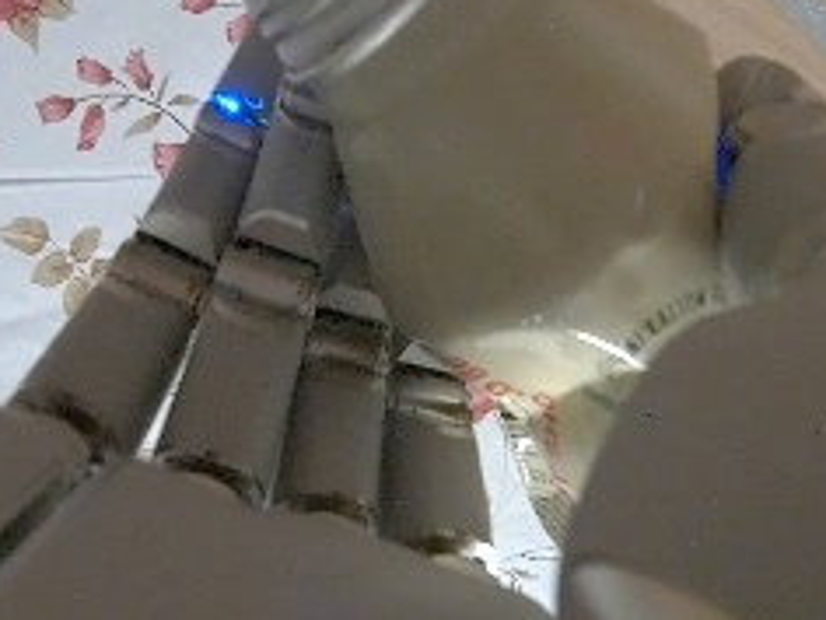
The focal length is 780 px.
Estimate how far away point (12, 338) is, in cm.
46.8
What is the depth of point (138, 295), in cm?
10.7
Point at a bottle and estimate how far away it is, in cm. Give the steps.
Position in the image: (505, 78)
Opposite edges: (368, 247), (677, 17)
Apparent size = √((677 - 368)² + (247 - 17)²) = 385 px
Physical size ≈ 5.1 cm
Depth = focal length × physical size / apparent size = 780 × 5.1 / 385 = 10.3 cm
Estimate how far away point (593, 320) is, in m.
0.105
